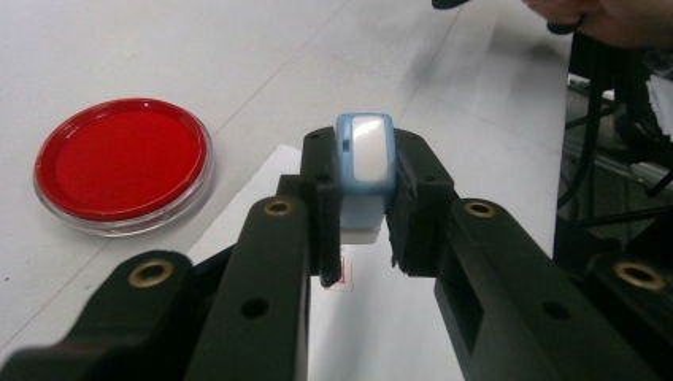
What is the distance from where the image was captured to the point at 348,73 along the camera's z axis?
9.81 inches

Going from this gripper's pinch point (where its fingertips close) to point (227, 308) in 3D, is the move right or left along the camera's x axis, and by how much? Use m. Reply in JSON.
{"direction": "left", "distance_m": 0.020}

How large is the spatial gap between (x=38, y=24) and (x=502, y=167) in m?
0.323

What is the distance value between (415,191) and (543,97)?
0.244 m

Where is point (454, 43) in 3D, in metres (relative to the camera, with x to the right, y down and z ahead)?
(0.100, -0.125, 0.291)

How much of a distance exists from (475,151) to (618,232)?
114.8 cm

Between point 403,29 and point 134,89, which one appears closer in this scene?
point 134,89

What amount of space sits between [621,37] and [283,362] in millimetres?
325

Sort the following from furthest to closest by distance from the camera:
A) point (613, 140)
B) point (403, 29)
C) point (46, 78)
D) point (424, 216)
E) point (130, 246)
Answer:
point (613, 140) → point (403, 29) → point (46, 78) → point (130, 246) → point (424, 216)

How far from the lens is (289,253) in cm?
6.2

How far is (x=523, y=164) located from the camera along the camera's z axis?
222mm

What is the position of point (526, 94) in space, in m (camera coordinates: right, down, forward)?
(0.146, -0.074, 0.265)

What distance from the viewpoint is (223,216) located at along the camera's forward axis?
172 millimetres

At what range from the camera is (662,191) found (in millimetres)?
1205

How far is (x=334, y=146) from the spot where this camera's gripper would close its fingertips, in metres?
0.016

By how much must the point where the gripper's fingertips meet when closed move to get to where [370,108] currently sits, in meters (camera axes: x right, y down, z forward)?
(0.018, -0.050, 0.124)

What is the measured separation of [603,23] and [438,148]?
6.31 inches

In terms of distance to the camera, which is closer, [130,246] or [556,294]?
[556,294]

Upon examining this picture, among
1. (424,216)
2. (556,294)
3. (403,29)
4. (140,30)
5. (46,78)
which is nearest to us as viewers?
(556,294)

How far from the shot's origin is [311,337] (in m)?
0.147

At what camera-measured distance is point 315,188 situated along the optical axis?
7.9cm

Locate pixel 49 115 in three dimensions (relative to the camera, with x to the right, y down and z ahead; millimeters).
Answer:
(-162, -43, 193)

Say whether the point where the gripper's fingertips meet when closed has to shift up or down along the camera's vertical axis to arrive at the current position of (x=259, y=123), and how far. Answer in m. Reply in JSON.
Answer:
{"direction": "up", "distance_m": 0.037}

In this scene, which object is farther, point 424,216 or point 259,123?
point 259,123

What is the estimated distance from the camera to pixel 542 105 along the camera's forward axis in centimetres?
26.0

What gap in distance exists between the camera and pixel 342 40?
27.2cm

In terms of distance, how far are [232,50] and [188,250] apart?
6.13 inches
